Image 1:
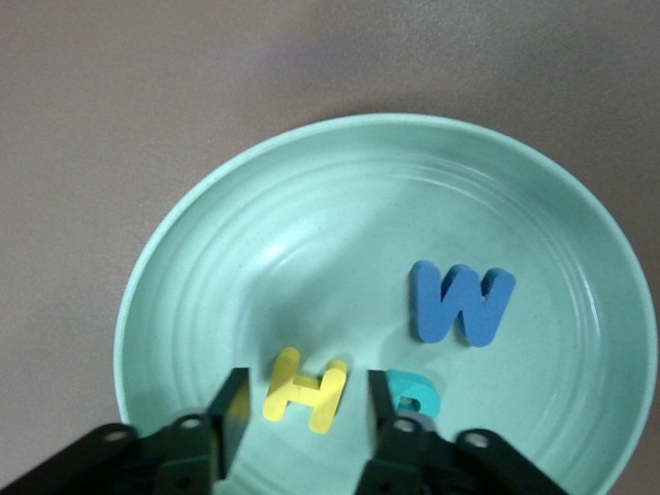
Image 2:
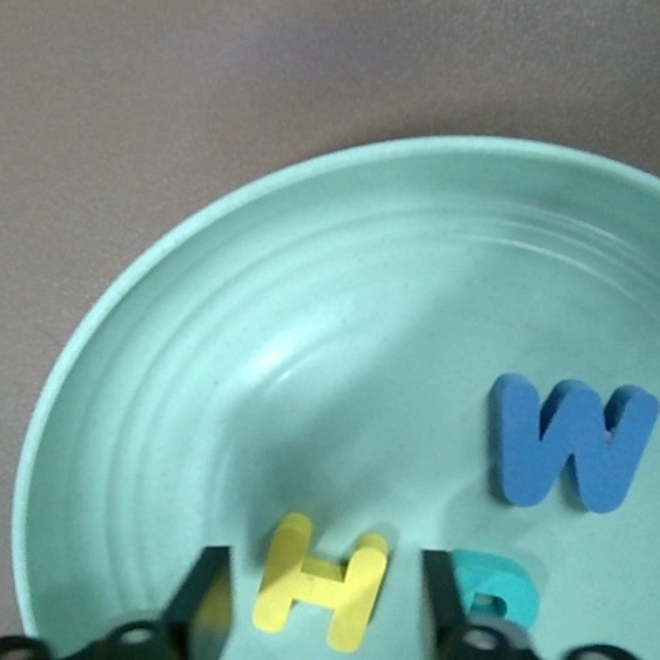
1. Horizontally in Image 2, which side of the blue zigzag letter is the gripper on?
left
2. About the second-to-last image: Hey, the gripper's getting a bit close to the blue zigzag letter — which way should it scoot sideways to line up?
right
